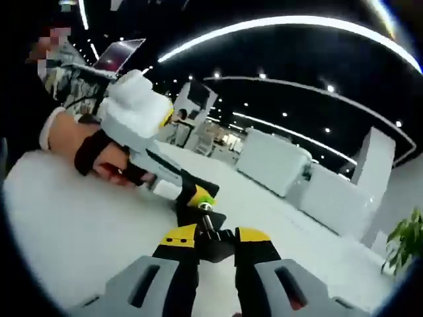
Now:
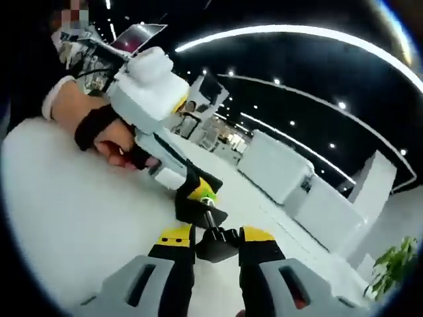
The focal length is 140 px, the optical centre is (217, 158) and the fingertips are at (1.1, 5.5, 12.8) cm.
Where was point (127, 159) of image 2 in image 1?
[125, 177]
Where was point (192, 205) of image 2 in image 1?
[191, 211]
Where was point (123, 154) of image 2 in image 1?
[121, 173]
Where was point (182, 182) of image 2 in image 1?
[179, 192]
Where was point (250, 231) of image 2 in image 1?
[246, 232]
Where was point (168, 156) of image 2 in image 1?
[163, 169]
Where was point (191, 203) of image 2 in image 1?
[190, 209]
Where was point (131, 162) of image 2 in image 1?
[129, 180]
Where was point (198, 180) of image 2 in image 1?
[194, 188]
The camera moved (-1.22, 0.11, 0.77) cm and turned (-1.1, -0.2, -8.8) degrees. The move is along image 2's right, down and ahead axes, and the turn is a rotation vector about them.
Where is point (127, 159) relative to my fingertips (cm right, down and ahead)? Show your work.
In image 1: (125, 177)
Lens distortion: too large to triangulate
Depth ≈ 13.9 cm
Right of the camera ≈ -10.6 cm
Down from the camera ≈ 0.1 cm
From the fingertips = (right, down, depth) − fingertips = (-10.6, 0.1, 13.9) − (1.1, 5.5, 12.8) = (-11.7, -5.4, 1.1) cm
Between the fingers? no
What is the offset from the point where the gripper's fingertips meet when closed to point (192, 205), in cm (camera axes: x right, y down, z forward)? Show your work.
In image 1: (191, 211)
Lens distortion: small
With the camera's turn undone = (191, 211) rotated by (1.1, 0.2, 8.8) degrees = (184, 203)
Parallax in x = 184 − 192 = -8 px, too small to triangulate
Depth ≈ 14.0 cm
Right of the camera ≈ -2.7 cm
Down from the camera ≈ 5.0 cm
From the fingertips = (right, down, depth) − fingertips = (-2.7, 5.0, 14.0) − (1.1, 5.5, 12.8) = (-3.8, -0.5, 1.2) cm
Between the fingers? maybe
